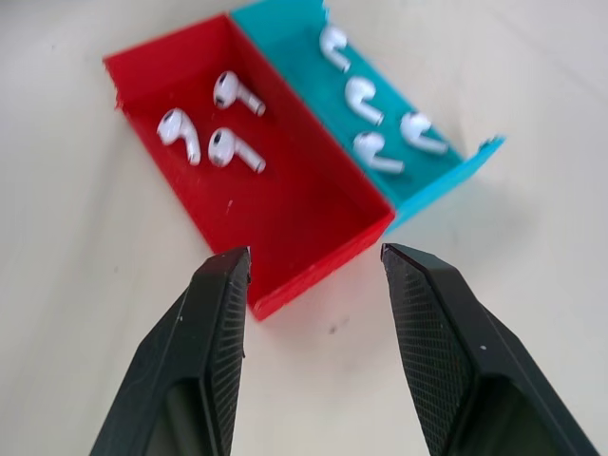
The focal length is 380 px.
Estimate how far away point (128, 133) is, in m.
0.23
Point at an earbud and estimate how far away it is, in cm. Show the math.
Position in the image: (176, 125)
Endpoints: (163, 117), (201, 155)
Apparent span = √((201 − 163)² + (155 − 117)²) = 54 px
True span ≈ 2.8 cm
Distance from the camera = focal length × true span / apparent span = 380 × 2.8 / 54 = 19.7 cm
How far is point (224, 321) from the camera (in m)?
0.07
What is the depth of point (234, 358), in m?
0.07
